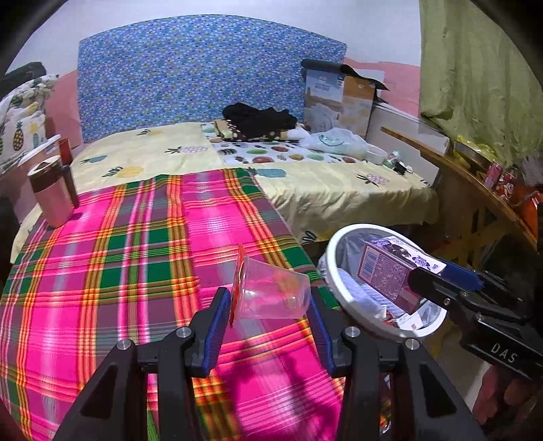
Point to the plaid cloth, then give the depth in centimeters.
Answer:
(135, 257), 25.9 centimeters

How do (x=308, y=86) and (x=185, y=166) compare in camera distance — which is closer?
(x=185, y=166)

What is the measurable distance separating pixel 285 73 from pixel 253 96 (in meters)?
0.30

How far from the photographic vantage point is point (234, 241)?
12.30 inches

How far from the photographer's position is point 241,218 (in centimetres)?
35.7

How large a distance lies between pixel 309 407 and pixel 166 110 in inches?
59.89

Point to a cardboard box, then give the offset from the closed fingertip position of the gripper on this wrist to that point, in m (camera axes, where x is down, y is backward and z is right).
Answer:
(339,98), offset (-0.862, -0.861, 0.418)

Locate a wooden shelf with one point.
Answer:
[463, 171]

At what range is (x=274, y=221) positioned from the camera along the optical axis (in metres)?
0.36

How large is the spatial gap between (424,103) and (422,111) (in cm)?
4.8

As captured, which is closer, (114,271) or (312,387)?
(312,387)

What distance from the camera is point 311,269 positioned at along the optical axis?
0.29 metres

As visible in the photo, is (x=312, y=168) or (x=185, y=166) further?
(x=312, y=168)

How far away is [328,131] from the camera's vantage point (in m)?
1.09

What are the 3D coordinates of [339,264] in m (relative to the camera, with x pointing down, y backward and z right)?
(0.052, -0.398, 0.140)

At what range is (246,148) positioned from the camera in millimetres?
923

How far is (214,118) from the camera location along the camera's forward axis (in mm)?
1220

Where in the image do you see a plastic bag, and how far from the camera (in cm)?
(335, 142), 99.7 cm

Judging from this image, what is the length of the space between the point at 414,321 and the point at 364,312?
4.42 inches

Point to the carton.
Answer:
(387, 271)

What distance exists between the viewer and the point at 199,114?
3.827 ft

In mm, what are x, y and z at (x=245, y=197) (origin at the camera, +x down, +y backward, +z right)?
(-82, -414, -47)

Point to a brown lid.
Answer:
[45, 177]
